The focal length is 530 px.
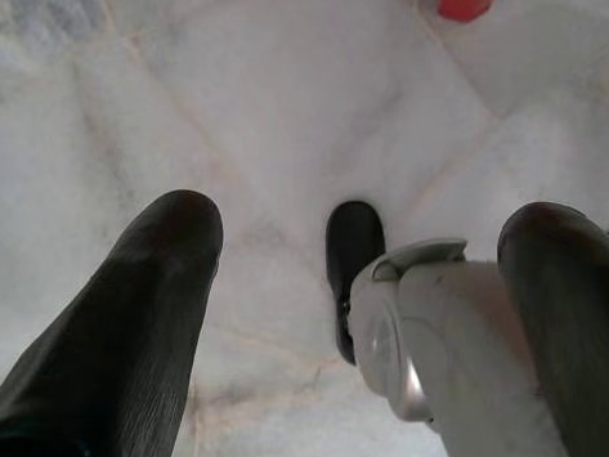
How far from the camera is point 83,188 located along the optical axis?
62.5 cm

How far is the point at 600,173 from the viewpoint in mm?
615

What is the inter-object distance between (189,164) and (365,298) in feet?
1.11

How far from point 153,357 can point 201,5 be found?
0.61 m

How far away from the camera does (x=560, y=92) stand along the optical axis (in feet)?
1.99

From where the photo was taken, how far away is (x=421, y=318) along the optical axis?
222mm

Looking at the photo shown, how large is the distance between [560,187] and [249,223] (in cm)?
37.9

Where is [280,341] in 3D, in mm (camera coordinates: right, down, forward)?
(-29, 135, 630)

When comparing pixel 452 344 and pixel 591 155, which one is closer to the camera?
pixel 452 344

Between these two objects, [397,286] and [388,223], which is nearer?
[397,286]

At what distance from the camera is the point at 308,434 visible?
0.64m

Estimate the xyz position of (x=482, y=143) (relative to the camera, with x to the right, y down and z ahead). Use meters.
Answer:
(0.213, -0.102, 0.614)

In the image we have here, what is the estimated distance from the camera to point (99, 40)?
1.998 feet

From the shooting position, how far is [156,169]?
620 mm

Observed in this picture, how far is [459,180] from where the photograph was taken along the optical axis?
2.026 ft

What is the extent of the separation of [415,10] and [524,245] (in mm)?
578

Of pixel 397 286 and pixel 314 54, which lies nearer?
pixel 397 286
